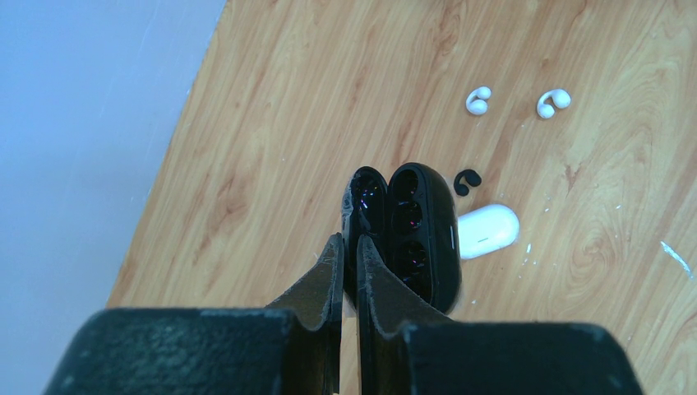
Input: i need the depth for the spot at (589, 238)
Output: I'd estimate 30.5 cm.
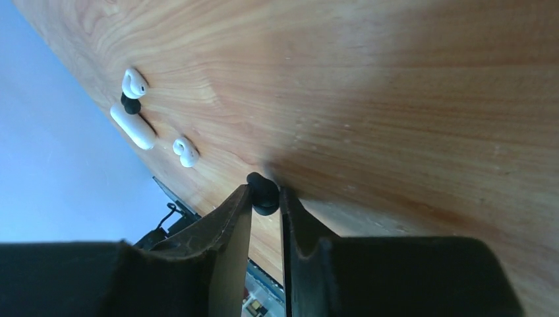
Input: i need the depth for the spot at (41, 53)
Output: I'd estimate 71.4 cm.
